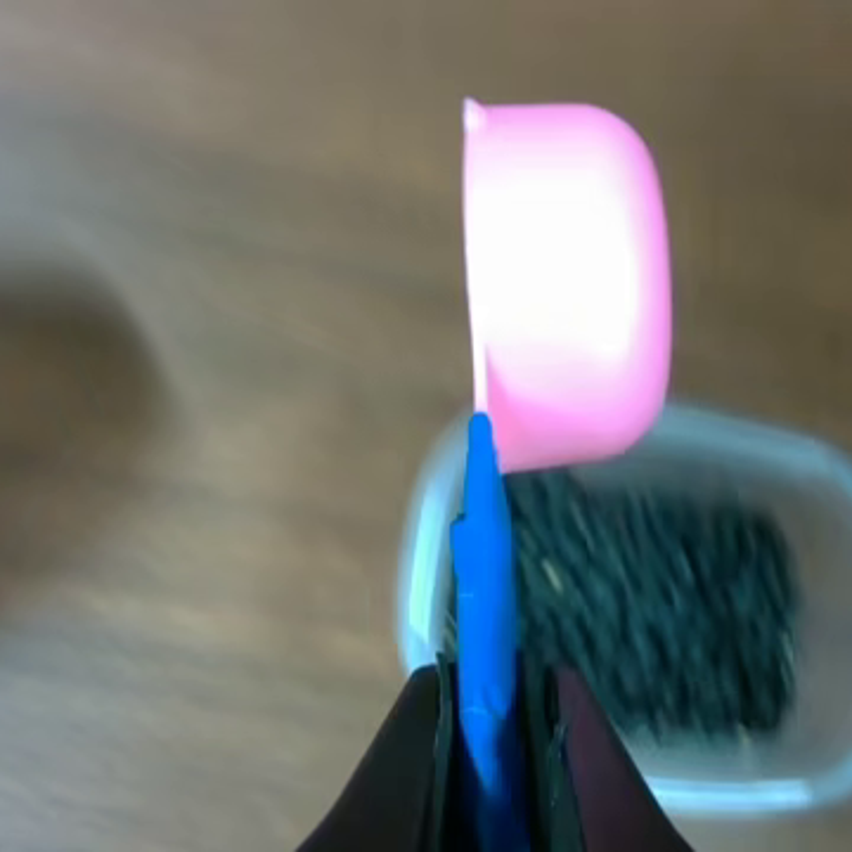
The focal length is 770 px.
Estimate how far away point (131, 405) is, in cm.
29.0
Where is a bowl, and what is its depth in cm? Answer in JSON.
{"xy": [708, 453], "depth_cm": 26.0}
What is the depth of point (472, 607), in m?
0.085
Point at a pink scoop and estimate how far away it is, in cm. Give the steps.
Position in the image: (566, 235)
Edges: (561, 106), (575, 463)
Size in pixels = sqrt((575 - 561)^2 + (463 - 106)^2) = 357 px
True size ≈ 6.3 cm
Depth = focal length * true size / size in pixels = 770 * 6.3 / 357 = 13.6 cm
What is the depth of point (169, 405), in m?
0.293
